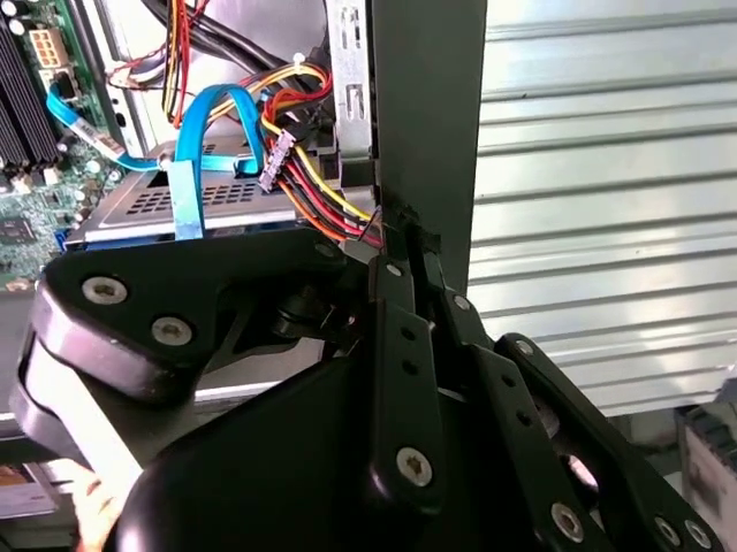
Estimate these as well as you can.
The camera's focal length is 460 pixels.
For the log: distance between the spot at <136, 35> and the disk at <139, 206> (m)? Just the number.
0.134

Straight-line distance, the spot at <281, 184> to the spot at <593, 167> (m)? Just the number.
0.306

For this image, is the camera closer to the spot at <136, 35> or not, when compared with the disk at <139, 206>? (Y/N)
N.

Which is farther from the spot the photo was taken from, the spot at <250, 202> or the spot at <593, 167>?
spot at <593, 167>

